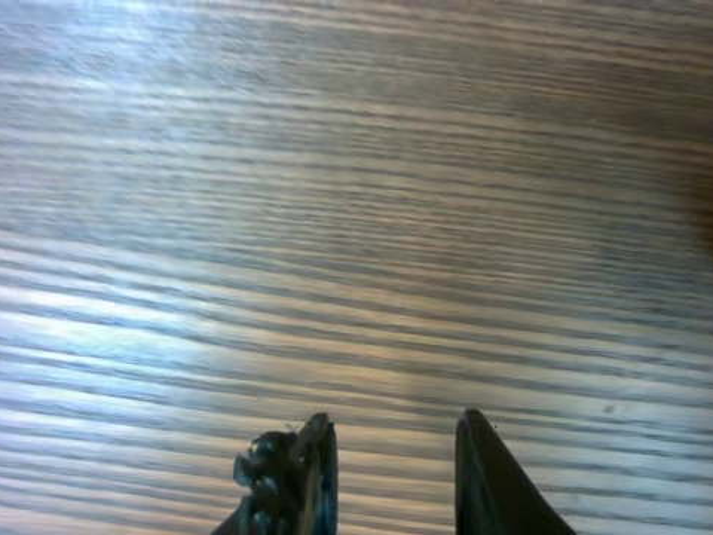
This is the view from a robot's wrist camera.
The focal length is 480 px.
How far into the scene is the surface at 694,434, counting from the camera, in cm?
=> 12.8 cm
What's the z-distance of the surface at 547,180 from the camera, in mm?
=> 110 mm
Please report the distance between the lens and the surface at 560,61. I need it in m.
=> 0.102 m
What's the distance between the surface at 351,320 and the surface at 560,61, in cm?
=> 7.9 cm
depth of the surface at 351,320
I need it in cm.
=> 12.7 cm
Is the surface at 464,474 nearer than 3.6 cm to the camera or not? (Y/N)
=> N
